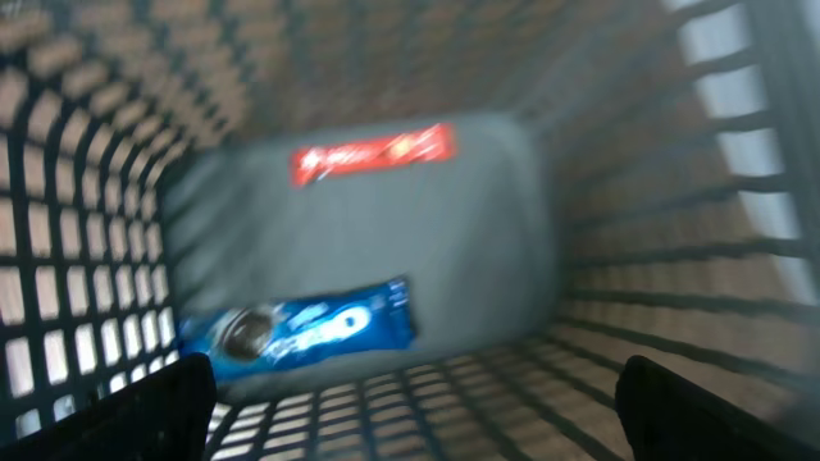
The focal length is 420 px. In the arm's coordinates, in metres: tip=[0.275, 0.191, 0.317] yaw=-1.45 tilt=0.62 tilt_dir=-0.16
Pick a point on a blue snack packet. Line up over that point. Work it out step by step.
Blue snack packet: pixel (272, 337)
Spot straight below the gripper: (348, 310)
Offset right in the picture ~ -0.065 m
Offset up in the picture ~ -0.024 m
Picture right, in the arm's axes = (cos(yaw), sin(yaw)) = (cos(-1.45), sin(-1.45)) = (0.121, -0.993)
Picture up, in the arm's axes = (-sin(yaw), cos(yaw)) = (0.993, 0.121)
Move = offset right * picture right + offset up * picture up = -0.065 * (0.121, -0.993) + (-0.024) * (0.993, 0.121) = (-0.032, 0.062) m
Target = tip + move = (0.275, 0.191) + (-0.032, 0.062) = (0.243, 0.253) m
Length of the move = sqrt((-0.032)**2 + 0.062**2) = 0.070 m
Lined up already (within 0.02 m)? 0.070 >= 0.02, so no
